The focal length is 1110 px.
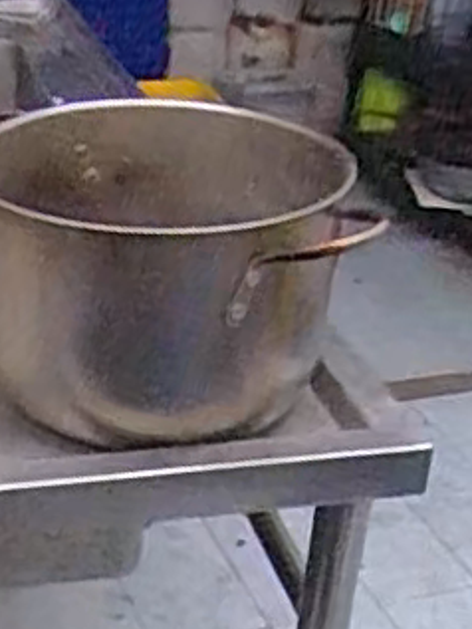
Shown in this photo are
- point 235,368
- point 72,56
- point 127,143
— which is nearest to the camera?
point 235,368

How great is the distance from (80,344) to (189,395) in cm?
7.8

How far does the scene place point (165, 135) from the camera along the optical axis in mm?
840

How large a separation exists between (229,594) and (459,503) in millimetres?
514

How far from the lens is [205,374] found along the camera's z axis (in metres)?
0.70

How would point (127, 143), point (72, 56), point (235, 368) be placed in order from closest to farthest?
1. point (235, 368)
2. point (127, 143)
3. point (72, 56)

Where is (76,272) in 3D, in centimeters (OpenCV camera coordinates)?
(-9.9, -2.6, 68.5)

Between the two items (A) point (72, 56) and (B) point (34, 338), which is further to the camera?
(A) point (72, 56)

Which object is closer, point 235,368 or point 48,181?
point 235,368

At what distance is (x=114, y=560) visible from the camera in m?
1.02

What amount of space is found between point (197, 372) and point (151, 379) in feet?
0.11

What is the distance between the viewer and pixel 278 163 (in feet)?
2.71

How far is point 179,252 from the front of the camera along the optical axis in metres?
0.64

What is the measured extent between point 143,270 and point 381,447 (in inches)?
7.46

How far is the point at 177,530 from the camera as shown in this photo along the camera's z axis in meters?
1.96

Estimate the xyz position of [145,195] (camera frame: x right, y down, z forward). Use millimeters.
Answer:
(-70, -91, 864)

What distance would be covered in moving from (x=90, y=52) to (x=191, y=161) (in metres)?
1.03

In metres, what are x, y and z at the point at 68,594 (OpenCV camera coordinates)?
(-0.277, 0.463, 1.801)

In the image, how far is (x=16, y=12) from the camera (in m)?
1.90

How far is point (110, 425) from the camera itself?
71.0 cm

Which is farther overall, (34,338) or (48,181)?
(48,181)

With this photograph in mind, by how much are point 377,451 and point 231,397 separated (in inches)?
3.89

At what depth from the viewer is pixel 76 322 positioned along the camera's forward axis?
2.328 feet
